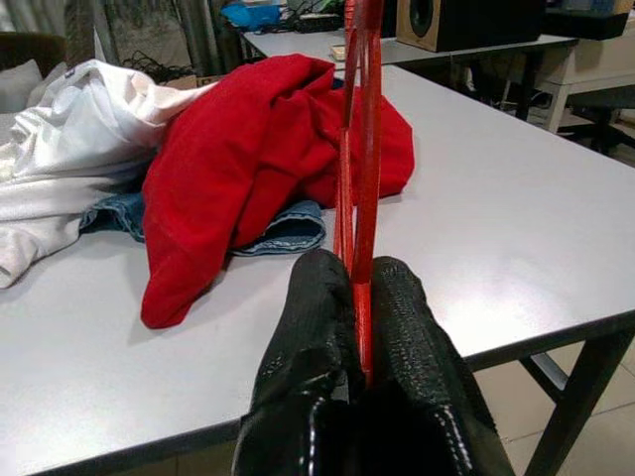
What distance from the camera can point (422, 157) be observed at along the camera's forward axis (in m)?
0.441

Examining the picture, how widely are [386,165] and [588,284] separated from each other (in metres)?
0.186

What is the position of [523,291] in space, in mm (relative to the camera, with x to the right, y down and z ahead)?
(135, 37, 263)

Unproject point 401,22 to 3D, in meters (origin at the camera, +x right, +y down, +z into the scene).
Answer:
(0.204, -0.534, 0.994)

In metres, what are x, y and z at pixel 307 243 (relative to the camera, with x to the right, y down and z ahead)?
(-0.010, 0.006, 0.299)

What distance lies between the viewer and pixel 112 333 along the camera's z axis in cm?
24.4

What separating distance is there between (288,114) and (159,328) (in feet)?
0.580

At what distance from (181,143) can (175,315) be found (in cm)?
13.4

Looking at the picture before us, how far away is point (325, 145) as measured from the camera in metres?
0.324

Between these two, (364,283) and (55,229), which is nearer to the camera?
(364,283)

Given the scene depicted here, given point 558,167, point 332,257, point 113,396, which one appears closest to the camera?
point 332,257

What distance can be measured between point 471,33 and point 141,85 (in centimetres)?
78.0

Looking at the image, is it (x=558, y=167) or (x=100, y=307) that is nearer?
(x=100, y=307)

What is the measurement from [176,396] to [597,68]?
3.784ft

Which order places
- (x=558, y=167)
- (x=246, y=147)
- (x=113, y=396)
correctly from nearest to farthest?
(x=113, y=396) → (x=246, y=147) → (x=558, y=167)

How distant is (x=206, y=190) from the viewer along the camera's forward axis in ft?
0.901

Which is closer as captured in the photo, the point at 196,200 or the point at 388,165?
the point at 196,200

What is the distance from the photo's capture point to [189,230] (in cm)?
26.2

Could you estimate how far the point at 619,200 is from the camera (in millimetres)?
351

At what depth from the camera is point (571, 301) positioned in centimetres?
25.3

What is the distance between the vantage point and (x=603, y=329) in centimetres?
24.3

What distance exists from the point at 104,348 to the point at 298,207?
0.158m

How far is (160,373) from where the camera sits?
0.219 meters
